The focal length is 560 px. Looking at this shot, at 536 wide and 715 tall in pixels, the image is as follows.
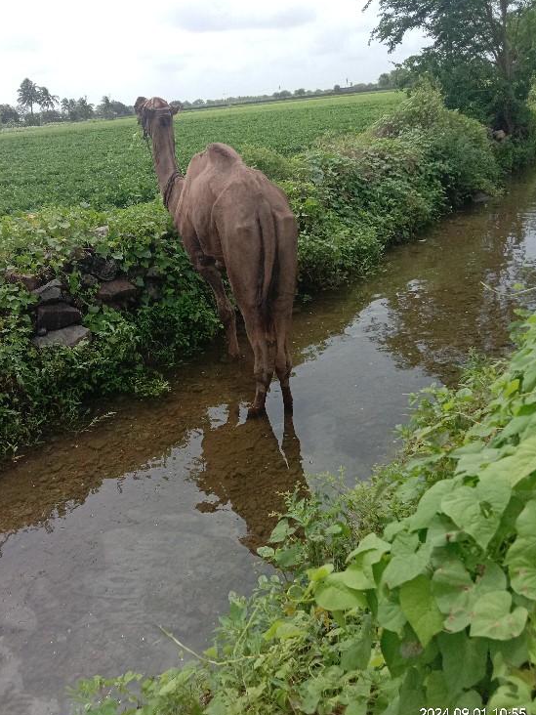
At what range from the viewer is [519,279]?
7780mm

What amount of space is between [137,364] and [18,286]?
1.47 m

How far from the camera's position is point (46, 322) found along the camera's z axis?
18.7ft

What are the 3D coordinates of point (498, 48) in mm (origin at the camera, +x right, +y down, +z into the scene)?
(7928, -10642, 19054)

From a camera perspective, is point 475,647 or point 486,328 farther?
point 486,328

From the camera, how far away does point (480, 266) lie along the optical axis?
865 centimetres

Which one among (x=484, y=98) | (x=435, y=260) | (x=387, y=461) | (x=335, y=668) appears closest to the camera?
(x=335, y=668)

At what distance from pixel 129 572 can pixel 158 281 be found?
3.99 metres

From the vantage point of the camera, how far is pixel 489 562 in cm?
135

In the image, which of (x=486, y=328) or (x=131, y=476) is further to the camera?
(x=486, y=328)

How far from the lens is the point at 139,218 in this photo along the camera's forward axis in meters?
6.93

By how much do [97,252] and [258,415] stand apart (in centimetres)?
276

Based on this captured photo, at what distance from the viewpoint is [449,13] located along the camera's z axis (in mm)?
18143

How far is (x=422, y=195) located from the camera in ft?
38.4

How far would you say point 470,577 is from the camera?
135 cm

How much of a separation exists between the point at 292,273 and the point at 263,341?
0.64 meters

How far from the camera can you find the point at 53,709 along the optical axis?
2.79m

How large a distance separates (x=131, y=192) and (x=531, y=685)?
1276 centimetres

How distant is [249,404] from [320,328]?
1.98 m

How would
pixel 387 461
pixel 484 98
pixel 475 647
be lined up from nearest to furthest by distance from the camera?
pixel 475 647, pixel 387 461, pixel 484 98

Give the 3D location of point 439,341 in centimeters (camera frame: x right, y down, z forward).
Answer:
(190, -18, 617)

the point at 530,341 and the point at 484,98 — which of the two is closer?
the point at 530,341

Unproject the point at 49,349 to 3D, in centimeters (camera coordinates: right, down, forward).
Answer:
(-219, -8, 553)
